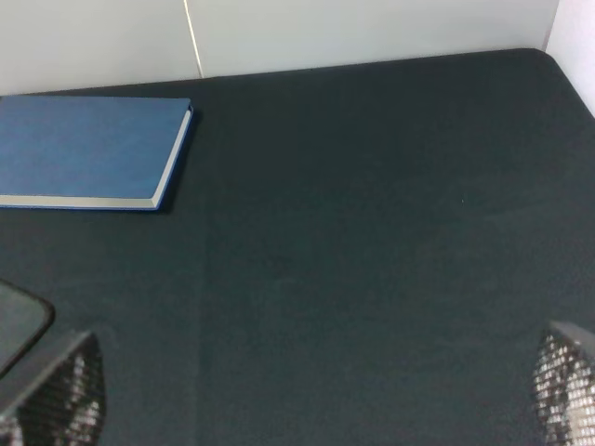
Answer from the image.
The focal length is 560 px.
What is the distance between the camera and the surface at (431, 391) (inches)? About 14.7 in.
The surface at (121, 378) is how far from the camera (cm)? About 39.6 cm.
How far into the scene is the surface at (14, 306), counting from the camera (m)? About 0.443 m.
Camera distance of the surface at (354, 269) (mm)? About 444 mm.
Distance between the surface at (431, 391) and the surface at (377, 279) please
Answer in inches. About 3.8 in.
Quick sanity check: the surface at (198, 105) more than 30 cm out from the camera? Yes.
